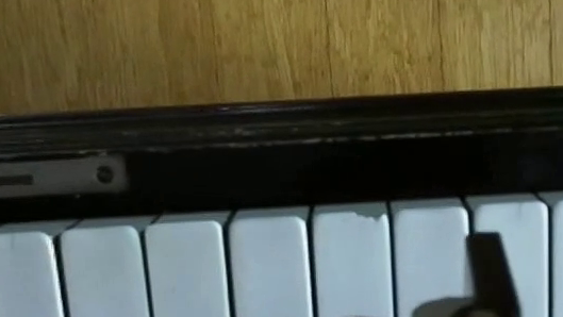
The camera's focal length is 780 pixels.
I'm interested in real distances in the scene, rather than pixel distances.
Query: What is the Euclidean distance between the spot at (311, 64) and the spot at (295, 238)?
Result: ~74.2 centimetres
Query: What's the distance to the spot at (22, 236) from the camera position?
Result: ~23.0 centimetres
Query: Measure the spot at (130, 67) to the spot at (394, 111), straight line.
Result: ~74.8 centimetres
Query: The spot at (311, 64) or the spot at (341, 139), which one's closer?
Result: The spot at (341, 139)
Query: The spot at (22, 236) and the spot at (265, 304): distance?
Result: ~6.9 centimetres
